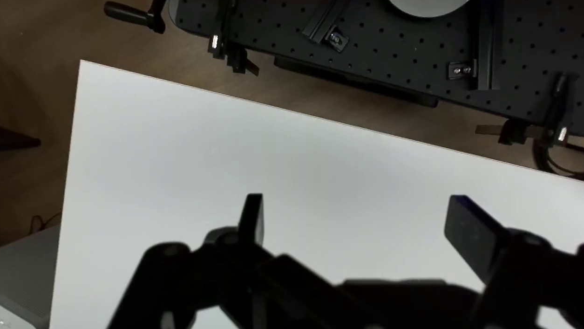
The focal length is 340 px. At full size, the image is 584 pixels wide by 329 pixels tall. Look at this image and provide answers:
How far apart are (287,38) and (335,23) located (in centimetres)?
7.6

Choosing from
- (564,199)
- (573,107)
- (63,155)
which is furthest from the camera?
(63,155)

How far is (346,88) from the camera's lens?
1.296m

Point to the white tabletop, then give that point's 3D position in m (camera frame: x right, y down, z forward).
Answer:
(169, 151), at (-0.216, -0.023, 0.604)

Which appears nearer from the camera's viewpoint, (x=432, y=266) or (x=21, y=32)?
(x=432, y=266)

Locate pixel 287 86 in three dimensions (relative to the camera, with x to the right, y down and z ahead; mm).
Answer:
(-19, -302, 1324)

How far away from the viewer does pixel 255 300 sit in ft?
0.315

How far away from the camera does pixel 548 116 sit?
1.581 ft

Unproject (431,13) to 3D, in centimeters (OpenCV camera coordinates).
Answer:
(19.2, -20.8, 47.2)

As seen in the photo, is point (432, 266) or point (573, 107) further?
point (432, 266)

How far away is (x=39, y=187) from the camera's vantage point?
1.533m

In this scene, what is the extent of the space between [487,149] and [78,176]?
4.220ft

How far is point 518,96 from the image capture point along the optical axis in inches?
19.38

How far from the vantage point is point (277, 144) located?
58.0cm

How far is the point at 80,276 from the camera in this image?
26.21 inches

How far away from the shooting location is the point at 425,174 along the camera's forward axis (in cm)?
55.9

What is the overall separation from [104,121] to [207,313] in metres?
0.401

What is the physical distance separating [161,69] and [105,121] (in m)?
0.849
